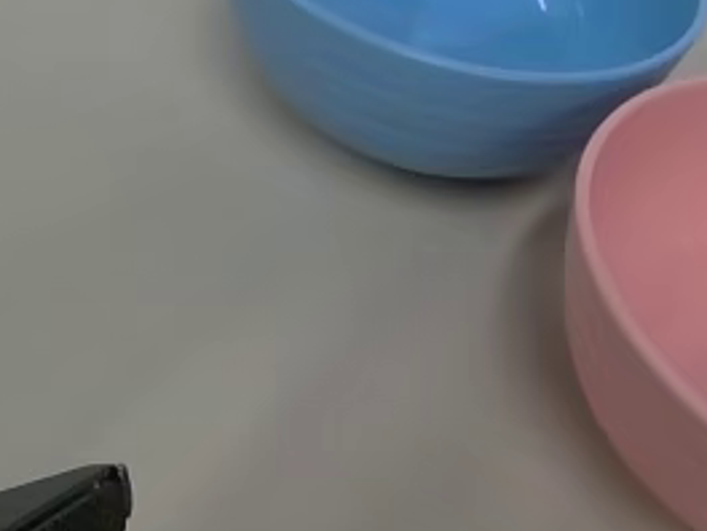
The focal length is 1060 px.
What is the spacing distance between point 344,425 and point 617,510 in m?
0.064

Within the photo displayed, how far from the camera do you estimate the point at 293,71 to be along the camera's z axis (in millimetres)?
272

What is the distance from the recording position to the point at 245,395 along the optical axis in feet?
0.771

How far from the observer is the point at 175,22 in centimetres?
32.8

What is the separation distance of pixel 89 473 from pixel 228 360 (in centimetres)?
14.5

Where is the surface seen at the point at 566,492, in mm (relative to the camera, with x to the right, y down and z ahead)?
(48, 51, 232)

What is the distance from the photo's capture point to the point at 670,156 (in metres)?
0.263

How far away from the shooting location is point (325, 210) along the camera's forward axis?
281 millimetres

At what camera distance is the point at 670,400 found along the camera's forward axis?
0.195 metres

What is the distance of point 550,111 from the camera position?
0.262 meters

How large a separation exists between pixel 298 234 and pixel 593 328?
0.088 m

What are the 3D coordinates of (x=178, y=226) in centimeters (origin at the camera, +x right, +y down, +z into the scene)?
(-4.3, -0.9, 26.7)

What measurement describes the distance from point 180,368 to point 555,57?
15.8 cm

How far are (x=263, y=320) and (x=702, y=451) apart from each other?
0.105 meters

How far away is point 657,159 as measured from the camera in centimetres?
26.0

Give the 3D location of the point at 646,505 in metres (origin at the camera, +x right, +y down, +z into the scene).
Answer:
(0.066, 0.054, 0.234)

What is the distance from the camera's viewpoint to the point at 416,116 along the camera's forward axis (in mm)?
262
